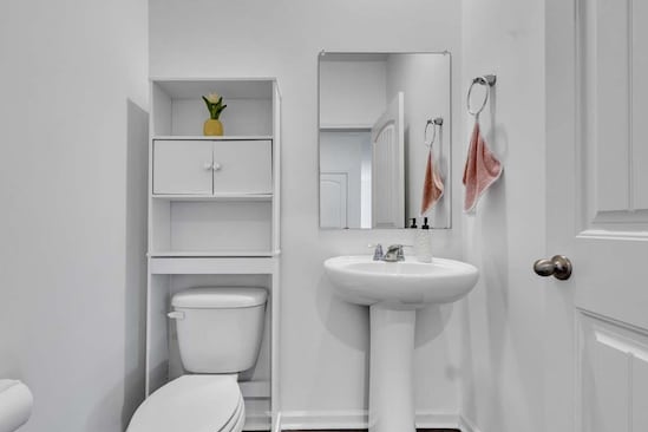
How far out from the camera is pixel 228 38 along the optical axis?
5.92 ft

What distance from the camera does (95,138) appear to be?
1.32 m

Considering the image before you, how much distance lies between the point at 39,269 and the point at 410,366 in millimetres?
1328

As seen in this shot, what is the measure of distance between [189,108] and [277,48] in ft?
1.72

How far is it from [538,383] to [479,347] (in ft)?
1.34

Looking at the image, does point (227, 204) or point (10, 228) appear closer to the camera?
point (10, 228)

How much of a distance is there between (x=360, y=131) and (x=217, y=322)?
111cm

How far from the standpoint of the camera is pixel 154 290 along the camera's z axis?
160cm

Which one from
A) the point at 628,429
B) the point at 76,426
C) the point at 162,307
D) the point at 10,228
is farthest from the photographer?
the point at 162,307

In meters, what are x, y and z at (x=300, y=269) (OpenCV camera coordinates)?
(-0.12, 0.27, 1.81)

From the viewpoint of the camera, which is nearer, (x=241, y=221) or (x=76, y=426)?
(x=76, y=426)

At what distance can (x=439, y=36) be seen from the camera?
6.10ft

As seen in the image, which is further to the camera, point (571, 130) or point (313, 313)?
point (313, 313)

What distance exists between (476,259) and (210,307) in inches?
47.1

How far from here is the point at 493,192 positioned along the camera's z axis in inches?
60.6

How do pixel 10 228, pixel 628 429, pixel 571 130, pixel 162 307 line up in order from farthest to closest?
pixel 162 307 → pixel 10 228 → pixel 571 130 → pixel 628 429

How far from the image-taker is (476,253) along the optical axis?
1687 millimetres

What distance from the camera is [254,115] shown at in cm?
184

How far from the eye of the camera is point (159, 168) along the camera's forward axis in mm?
1584

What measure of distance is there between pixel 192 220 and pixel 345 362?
1032 millimetres

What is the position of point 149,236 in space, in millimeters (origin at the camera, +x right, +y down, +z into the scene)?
(-759, 90, 1570)

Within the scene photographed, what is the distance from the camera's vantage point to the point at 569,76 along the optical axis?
0.75 meters

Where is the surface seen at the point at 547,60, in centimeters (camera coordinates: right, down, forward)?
(48, -33, 82)
